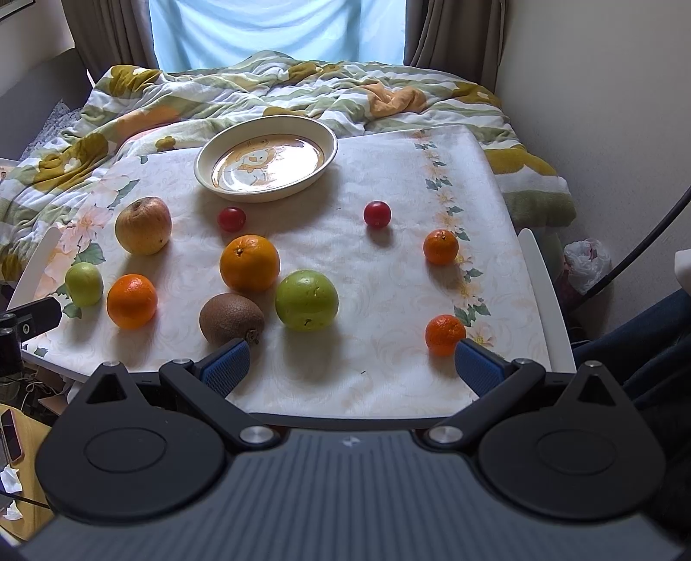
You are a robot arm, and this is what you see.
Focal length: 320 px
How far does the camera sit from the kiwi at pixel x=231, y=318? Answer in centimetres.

About 24.2 cm

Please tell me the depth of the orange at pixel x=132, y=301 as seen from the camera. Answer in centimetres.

About 24.9 cm

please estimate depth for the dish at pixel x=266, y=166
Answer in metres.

About 0.415 m

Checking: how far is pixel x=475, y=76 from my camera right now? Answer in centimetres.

About 124.3 cm

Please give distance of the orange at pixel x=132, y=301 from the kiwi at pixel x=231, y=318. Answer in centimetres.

About 10.9 cm

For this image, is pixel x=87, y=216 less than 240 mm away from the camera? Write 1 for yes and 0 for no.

0

